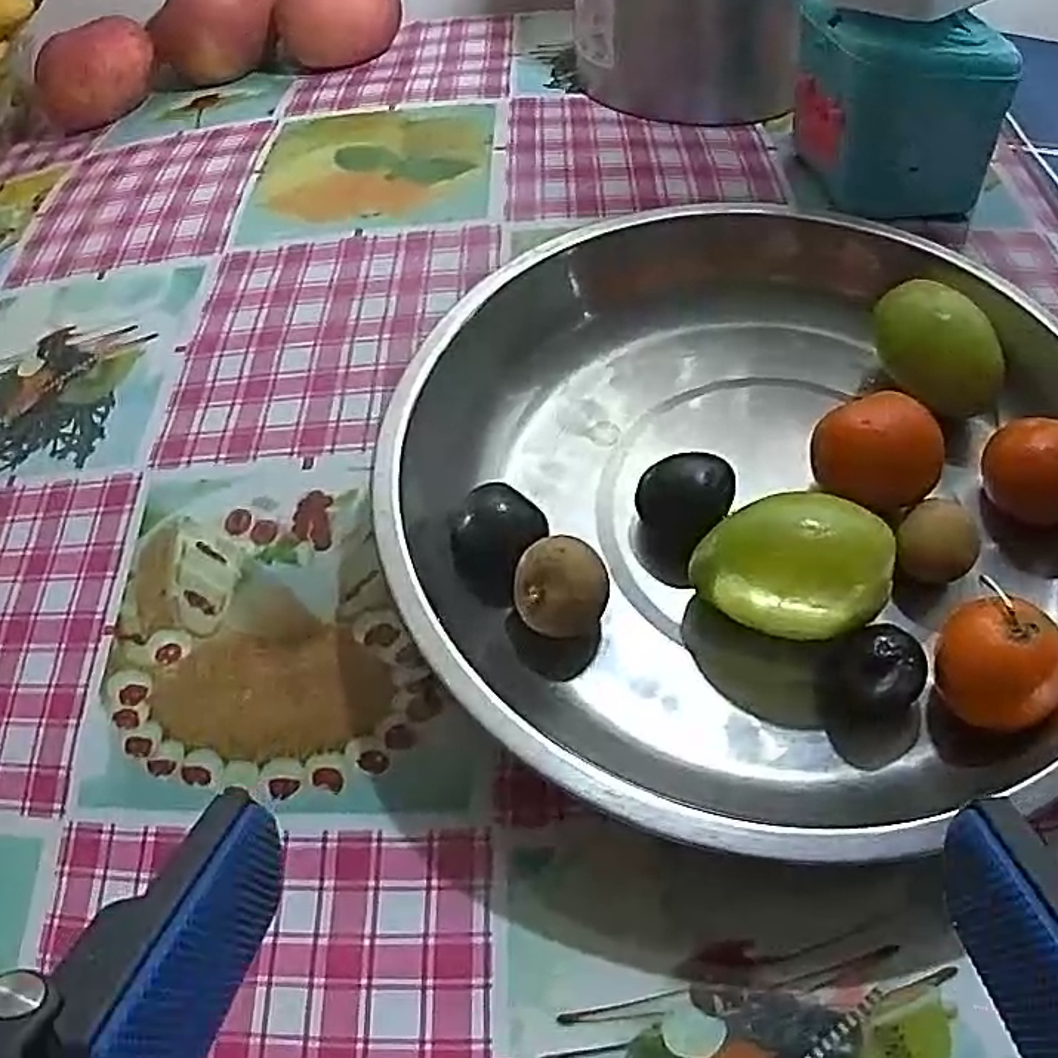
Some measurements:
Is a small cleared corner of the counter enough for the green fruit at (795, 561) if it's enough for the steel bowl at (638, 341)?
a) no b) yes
b) yes
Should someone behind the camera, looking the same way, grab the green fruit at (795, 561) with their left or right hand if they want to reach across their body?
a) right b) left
b) left
